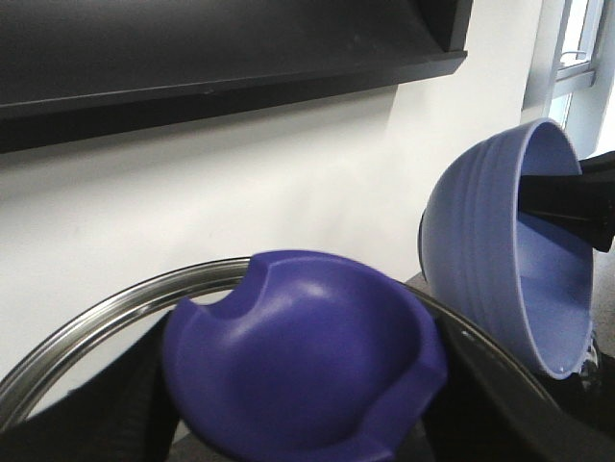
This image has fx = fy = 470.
What distance is point (258, 205) from the camera at?
Answer: 16.7 in.
Tell me the distance from the camera to point (415, 309).
Answer: 4.0 in.
Which has the larger distance to the camera, point (360, 105) or point (515, 277)?
Answer: Point (360, 105).
I need the actual distance from point (120, 24) to point (415, 309), not the on-screen one.
Answer: 9.1 in.
Along the viewing direction, how far away is point (119, 104)?
Answer: 9.5 in.
